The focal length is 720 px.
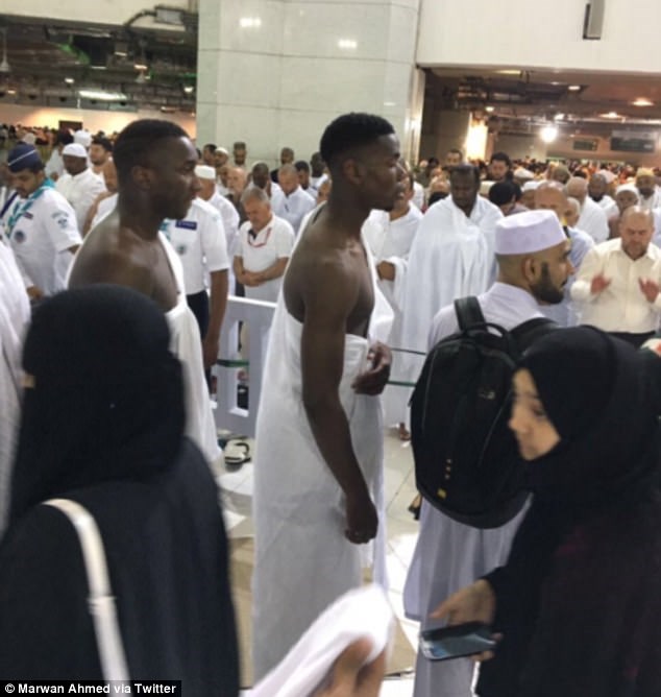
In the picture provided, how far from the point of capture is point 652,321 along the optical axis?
4.36 metres

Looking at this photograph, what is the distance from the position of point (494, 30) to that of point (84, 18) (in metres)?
6.58

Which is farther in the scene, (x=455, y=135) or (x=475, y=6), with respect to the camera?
(x=455, y=135)

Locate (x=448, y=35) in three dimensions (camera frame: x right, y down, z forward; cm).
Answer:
(177, -468, 1082)

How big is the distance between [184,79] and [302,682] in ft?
64.3

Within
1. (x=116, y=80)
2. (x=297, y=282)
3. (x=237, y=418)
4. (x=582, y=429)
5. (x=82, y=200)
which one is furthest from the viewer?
(x=116, y=80)

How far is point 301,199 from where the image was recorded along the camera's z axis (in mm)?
7691

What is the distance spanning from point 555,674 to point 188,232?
137 inches

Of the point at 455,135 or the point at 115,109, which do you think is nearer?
the point at 455,135

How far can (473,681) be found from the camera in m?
2.51

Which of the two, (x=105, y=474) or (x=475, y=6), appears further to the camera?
(x=475, y=6)

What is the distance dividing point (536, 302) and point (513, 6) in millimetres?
10015

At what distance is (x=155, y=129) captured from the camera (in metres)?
2.54

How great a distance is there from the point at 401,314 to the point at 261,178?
11.2ft

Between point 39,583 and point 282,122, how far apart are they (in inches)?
431

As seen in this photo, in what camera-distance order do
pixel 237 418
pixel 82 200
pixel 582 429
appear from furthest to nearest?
1. pixel 82 200
2. pixel 237 418
3. pixel 582 429

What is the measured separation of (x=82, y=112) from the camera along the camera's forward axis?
24.1 metres

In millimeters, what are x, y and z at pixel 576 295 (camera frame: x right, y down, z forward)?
(1508, -323, 4434)

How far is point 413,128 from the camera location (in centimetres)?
1138

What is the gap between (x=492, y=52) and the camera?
1079 centimetres

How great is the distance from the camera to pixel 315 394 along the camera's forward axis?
1.87m

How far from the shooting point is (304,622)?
209 centimetres

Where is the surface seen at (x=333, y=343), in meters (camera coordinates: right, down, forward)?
(0.01, -0.01, 1.83)
